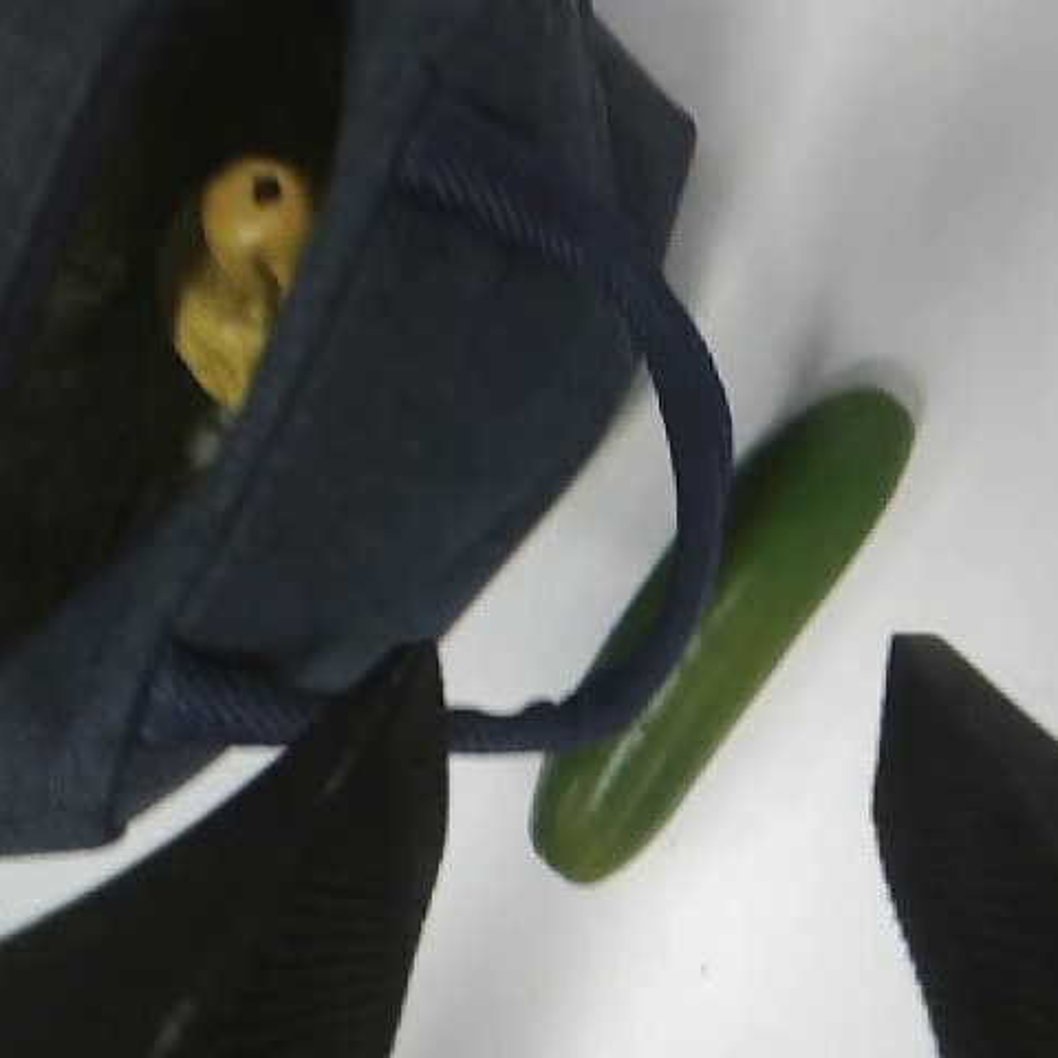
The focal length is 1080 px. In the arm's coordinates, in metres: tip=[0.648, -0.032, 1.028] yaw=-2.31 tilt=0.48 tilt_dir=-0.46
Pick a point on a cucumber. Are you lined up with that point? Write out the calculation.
Cucumber: pixel (735, 627)
Where the gripper would land: (743, 595)
Offset right in the picture ~ -0.003 m
Offset up in the picture ~ -0.009 m
Picture right, in the arm's axes = (cos(yaw), sin(yaw)) = (cos(-2.31), sin(-2.31)) = (-0.674, -0.739)
Picture up, in the arm's axes = (-sin(yaw), cos(yaw)) = (0.739, -0.674)
Move = offset right * picture right + offset up * picture up = -0.003 * (-0.674, -0.739) + (-0.009) * (0.739, -0.674) = (-0.005, 0.008) m
Target = tip + move = (0.648, -0.032) + (-0.005, 0.008) = (0.643, -0.024) m
Distance to move = sqrt((-0.005)**2 + 0.008**2) = 0.009 m
Lined up (within 0.02 m)? 0.009 < 0.02, so yes
